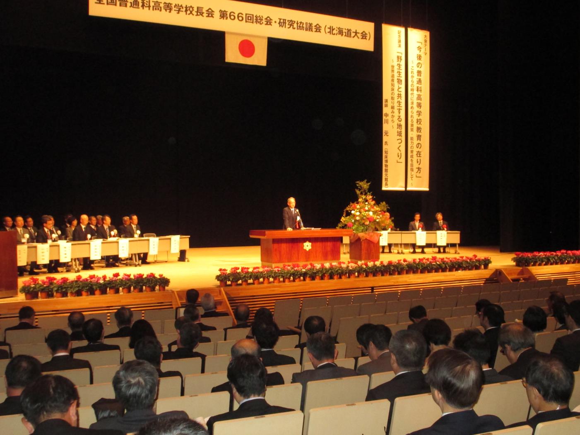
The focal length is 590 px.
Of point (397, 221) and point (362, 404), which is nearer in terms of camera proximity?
point (362, 404)

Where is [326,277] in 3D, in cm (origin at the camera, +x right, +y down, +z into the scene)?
(62, 101, 992)

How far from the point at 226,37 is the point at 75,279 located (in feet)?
17.8

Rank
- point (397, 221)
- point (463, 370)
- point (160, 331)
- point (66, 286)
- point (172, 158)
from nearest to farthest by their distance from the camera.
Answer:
1. point (463, 370)
2. point (160, 331)
3. point (66, 286)
4. point (172, 158)
5. point (397, 221)

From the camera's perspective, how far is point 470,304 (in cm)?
769

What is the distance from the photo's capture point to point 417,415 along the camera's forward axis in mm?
2713

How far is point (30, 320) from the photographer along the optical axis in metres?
5.99

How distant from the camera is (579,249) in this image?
14.3 metres

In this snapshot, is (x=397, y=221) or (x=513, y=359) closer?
(x=513, y=359)

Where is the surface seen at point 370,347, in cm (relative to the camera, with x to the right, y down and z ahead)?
(55, 89, 401)

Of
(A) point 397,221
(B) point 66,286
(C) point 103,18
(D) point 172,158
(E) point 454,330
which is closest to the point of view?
(E) point 454,330

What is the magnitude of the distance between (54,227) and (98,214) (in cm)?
172

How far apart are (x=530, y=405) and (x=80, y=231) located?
33.3 feet

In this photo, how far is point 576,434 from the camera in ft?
7.24

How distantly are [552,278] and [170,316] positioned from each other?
770 centimetres

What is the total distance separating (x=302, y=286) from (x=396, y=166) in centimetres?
379

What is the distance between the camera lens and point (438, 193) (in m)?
17.7

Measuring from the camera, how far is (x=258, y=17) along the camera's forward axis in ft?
36.3

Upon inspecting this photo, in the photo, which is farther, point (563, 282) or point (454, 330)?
point (563, 282)

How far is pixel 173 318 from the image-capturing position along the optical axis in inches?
288

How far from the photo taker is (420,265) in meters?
10.8

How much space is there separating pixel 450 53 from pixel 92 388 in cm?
1485

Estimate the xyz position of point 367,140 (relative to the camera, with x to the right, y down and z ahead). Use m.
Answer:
(2.31, -2.29, 17.56)
